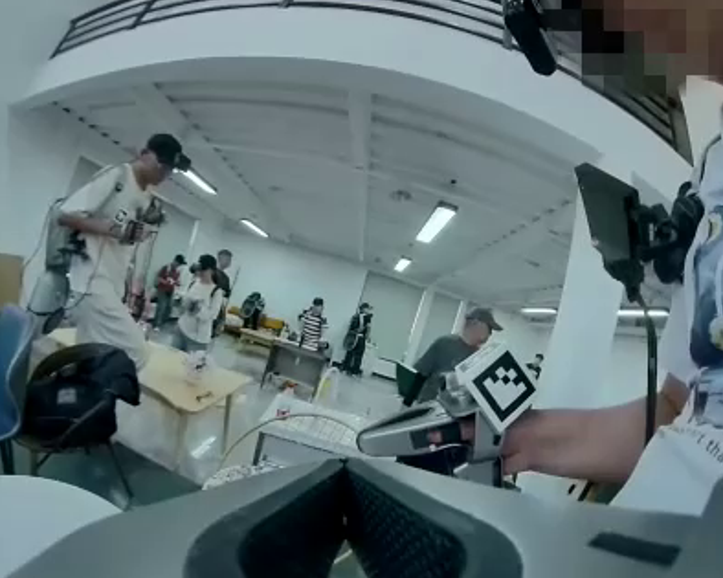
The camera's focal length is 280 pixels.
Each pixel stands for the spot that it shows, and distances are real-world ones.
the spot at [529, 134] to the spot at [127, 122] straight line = 4.09 m.
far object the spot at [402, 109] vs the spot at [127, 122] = The spot at [127, 122].
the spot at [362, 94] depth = 1.65 m.
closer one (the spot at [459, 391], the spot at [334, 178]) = The spot at [459, 391].
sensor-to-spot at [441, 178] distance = 2.65 m.
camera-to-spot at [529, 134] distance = 1.39 m.
